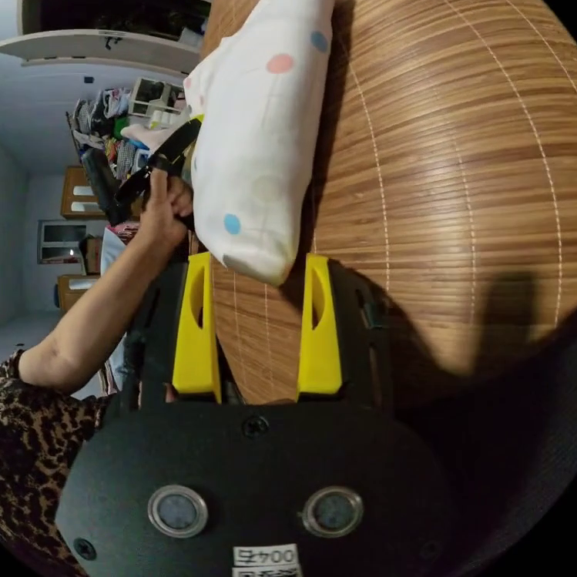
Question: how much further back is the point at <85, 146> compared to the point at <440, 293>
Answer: 1648 mm.

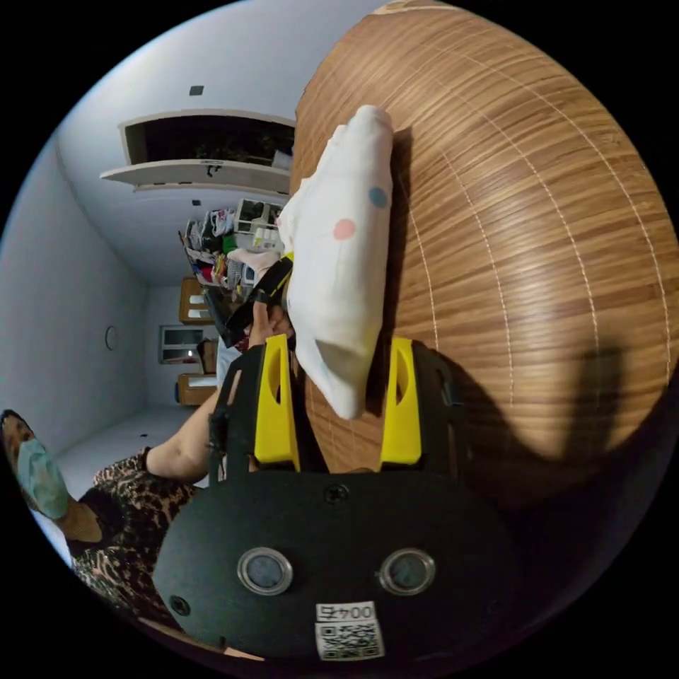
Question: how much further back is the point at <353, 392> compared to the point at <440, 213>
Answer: 61 mm.

